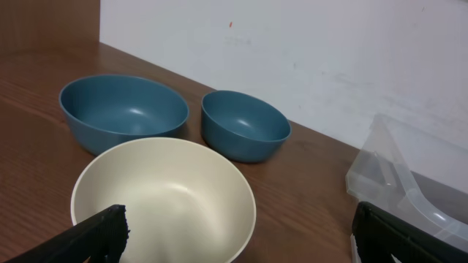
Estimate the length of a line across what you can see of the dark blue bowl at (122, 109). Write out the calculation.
Physical span: about 16.0 cm
Opposite edges: (67, 121), (179, 95)
Apparent span = sqrt((179 - 67)^2 + (121 - 95)^2) = 115 px
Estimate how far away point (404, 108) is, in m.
0.529
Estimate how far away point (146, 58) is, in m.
0.642
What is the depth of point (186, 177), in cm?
30.1
